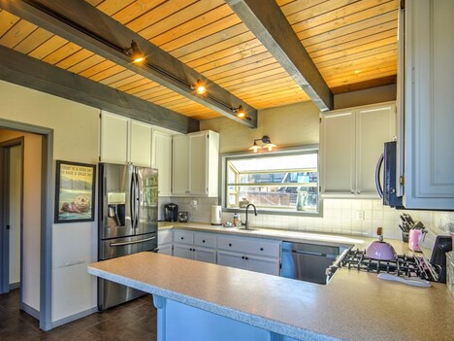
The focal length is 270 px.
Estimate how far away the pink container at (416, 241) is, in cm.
244.5
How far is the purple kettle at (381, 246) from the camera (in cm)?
197.7
